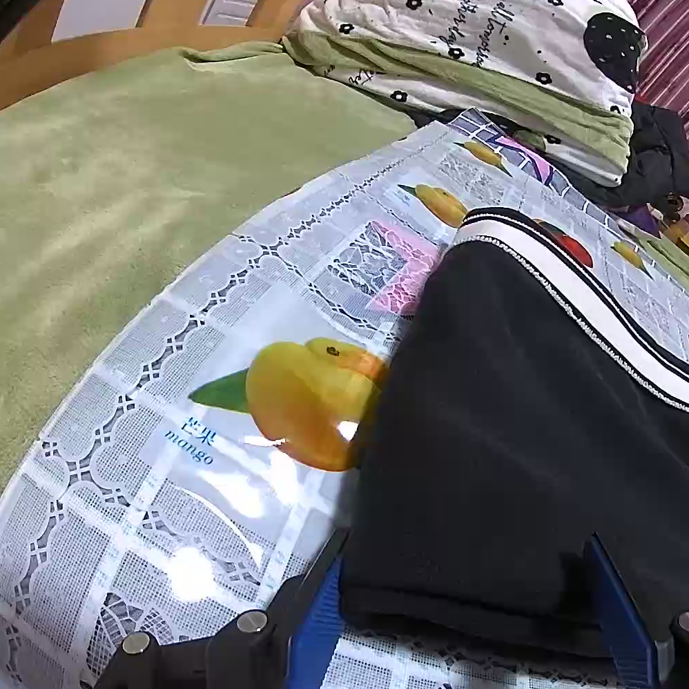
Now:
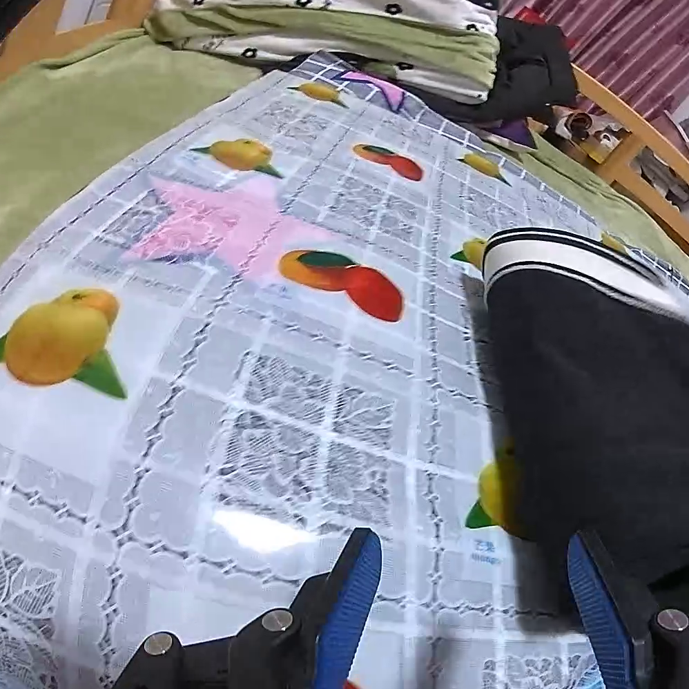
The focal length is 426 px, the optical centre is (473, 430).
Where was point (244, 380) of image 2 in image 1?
hidden
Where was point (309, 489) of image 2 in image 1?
hidden
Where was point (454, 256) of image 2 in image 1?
hidden
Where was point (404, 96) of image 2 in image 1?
[551, 170]
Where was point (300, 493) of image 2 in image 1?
hidden
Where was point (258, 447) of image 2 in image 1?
hidden
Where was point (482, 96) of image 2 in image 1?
[617, 180]
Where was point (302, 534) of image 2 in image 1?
hidden
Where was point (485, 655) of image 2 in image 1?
out of view
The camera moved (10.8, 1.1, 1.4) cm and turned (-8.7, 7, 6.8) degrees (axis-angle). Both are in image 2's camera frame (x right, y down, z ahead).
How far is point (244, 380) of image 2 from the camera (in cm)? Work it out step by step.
Same point in image 1: hidden, so can't triangulate
Estimated depth ~ 16.5 cm
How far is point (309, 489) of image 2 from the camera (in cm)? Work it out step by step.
Same point in image 1: hidden, so can't triangulate
Estimated depth ~ 15.8 cm
